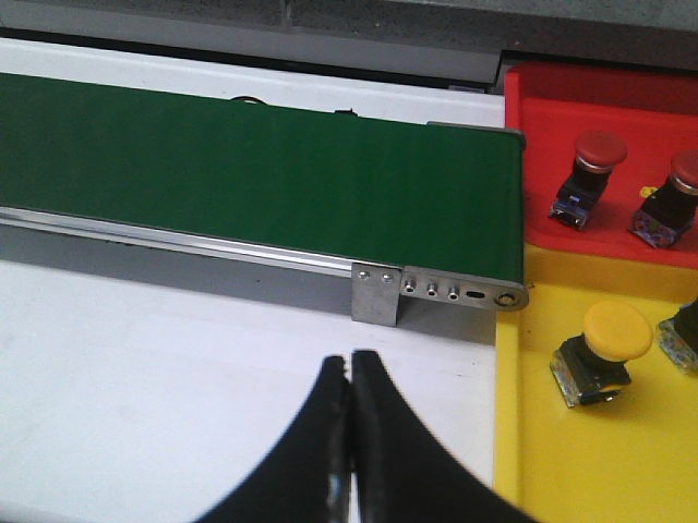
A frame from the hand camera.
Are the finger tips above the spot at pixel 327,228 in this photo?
No.
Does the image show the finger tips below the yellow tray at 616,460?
No.
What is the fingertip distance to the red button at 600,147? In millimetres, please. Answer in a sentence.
The distance separating the red button at 600,147 from the fingertips is 359 millimetres.
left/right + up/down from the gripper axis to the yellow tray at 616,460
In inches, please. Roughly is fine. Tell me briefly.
You'd move 6 inches to the right and 7 inches down.
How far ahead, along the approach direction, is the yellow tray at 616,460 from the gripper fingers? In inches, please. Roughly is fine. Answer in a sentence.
The forward offset of the yellow tray at 616,460 from the gripper's fingertips along the gripper's pointing direction is 7 inches.
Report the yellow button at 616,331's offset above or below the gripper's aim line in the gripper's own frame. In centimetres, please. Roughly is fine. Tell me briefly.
It's 8 centimetres down in the gripper's frame.
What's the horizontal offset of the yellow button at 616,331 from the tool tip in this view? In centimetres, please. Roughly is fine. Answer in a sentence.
The side-to-side move that centers the gripper on the yellow button at 616,331 is 15 centimetres to the right.
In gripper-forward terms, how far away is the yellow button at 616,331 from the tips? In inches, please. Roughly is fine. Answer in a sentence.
The along-axis distance from the fingertips to the yellow button at 616,331 works out to 7 inches.
